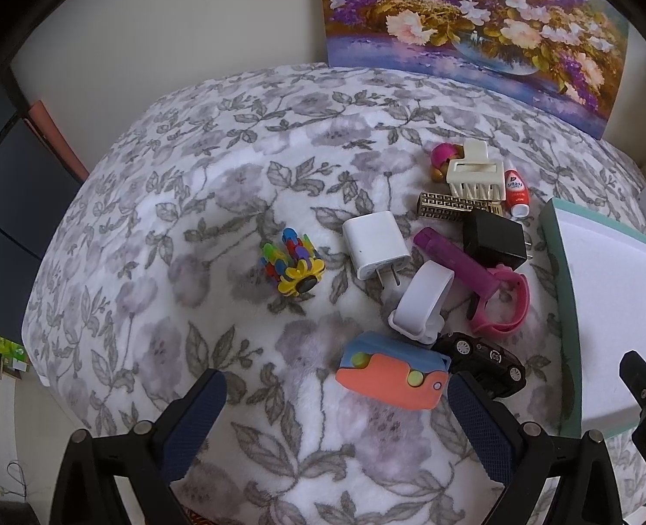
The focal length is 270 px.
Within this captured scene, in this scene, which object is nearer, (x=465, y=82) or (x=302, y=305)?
(x=302, y=305)

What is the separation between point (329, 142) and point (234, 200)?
128 millimetres

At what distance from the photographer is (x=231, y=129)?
1.132 feet

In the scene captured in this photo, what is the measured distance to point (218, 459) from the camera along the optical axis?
15.2cm

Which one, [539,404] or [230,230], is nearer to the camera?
[539,404]

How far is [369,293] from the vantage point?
20.1 cm

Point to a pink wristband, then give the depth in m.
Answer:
[501,304], 0.181 m

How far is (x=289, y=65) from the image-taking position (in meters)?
0.45

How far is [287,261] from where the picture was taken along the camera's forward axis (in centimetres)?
18.9

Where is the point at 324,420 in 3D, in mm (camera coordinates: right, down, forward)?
(0, 108, 160)

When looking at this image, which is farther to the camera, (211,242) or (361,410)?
(211,242)

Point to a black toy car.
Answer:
(482, 362)

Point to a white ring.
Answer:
[423,301]

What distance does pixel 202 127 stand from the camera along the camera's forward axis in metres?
0.37

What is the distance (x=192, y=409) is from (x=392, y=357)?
12.0 cm

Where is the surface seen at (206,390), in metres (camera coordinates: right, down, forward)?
(-0.045, 0.047, 0.085)

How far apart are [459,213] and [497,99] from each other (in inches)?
12.87

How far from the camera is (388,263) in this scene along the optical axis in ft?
0.63

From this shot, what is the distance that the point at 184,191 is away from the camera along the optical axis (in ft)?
0.94

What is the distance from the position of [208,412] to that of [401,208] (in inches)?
8.59

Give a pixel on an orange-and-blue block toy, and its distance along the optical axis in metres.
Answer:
(391, 377), 0.150 metres
